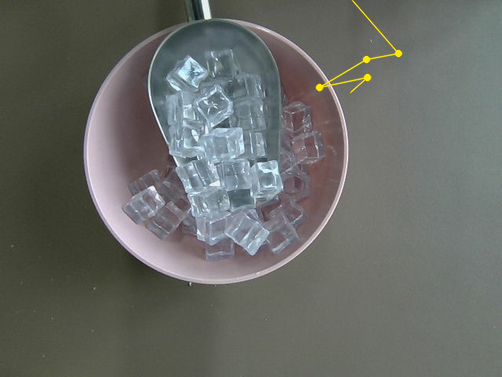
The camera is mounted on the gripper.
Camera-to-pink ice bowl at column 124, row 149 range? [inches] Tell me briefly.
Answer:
Depth: 12.4in.
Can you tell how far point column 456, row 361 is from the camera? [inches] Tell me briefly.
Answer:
Maybe 13.8in.
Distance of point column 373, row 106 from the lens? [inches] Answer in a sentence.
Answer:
The camera is 14.2in from point column 373, row 106.
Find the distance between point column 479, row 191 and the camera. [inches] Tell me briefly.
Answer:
About 14.0in.
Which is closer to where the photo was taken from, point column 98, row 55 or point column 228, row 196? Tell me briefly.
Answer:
Point column 228, row 196.
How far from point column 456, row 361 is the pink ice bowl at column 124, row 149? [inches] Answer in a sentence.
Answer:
That's roughly 14.6in.
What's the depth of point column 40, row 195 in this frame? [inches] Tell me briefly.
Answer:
About 14.7in.
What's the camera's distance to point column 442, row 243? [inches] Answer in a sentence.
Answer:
Its depth is about 14.0in.
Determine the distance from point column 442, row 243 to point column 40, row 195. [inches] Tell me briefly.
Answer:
Roughly 16.0in.
